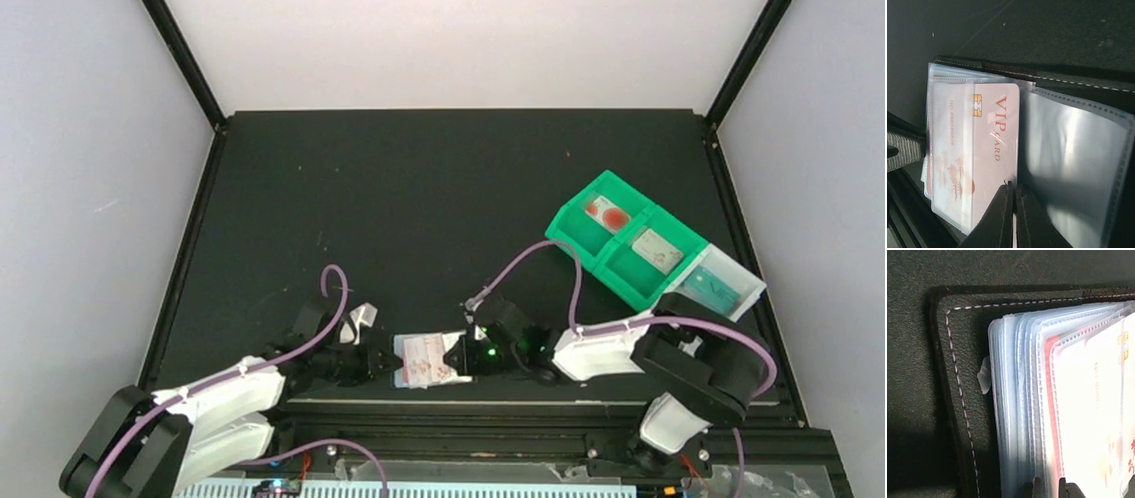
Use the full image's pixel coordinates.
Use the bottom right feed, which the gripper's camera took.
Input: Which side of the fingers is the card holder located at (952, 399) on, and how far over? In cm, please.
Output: 2.6 cm to the left
